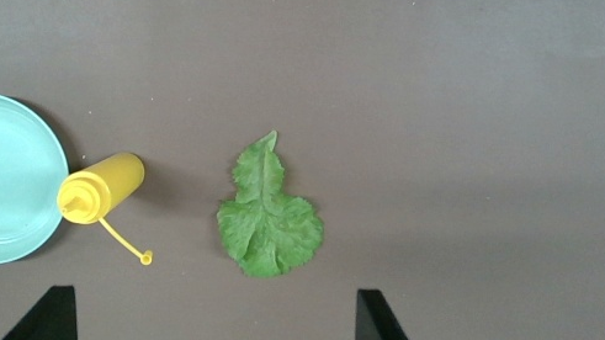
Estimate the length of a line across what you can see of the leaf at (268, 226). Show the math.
Real span: about 14.0 cm
Opposite edges: (236, 163), (290, 267)
Span in the image = sqrt((290 - 236)^2 + (267 - 163)^2) = 117 px
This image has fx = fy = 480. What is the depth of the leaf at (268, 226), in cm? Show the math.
Distance = focal length * real span / span in the image = 480 * 14.0 / 117 = 57.4 cm
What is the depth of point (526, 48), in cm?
54.1
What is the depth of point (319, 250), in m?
0.567
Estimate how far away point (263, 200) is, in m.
0.548
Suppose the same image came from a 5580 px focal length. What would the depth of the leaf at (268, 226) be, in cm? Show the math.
Distance = focal length * real span / span in the image = 5580 * 14.0 / 117 = 667.7 cm
